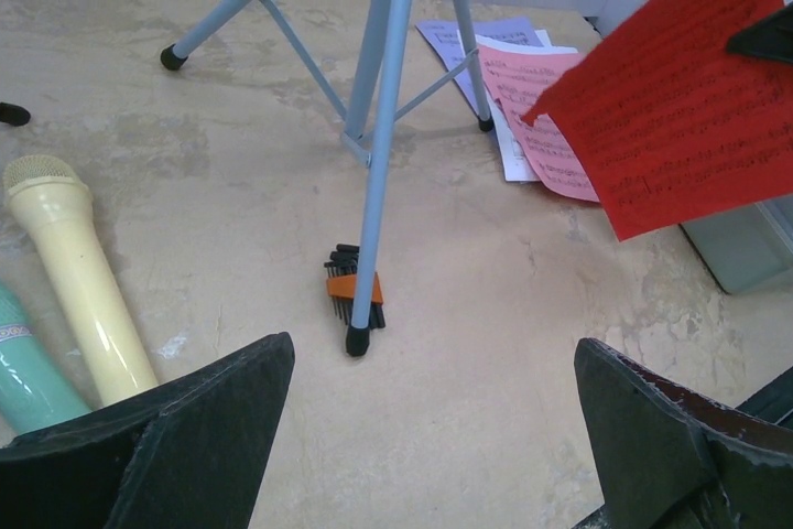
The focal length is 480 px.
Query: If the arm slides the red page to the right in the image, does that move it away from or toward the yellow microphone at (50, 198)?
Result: Away from.
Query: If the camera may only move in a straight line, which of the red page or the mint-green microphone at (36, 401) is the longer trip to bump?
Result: The red page.
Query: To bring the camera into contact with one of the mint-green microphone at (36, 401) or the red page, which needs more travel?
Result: The red page.
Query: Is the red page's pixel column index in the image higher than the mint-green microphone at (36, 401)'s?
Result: Yes.
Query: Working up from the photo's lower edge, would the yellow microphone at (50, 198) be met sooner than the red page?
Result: Yes.
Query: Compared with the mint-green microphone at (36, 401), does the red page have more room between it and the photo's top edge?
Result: No.
